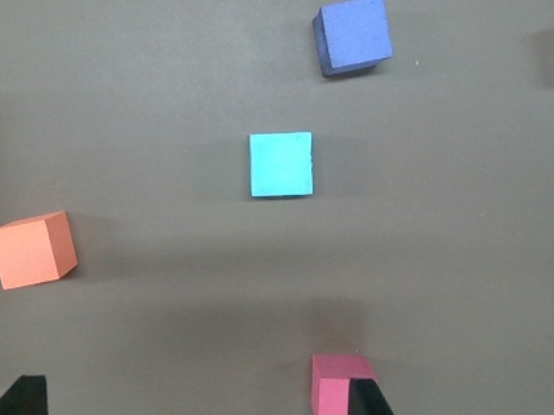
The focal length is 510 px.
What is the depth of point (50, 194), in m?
0.56
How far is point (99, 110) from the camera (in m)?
0.55
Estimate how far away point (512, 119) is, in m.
0.54
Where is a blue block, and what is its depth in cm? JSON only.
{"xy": [352, 27], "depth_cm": 47.7}
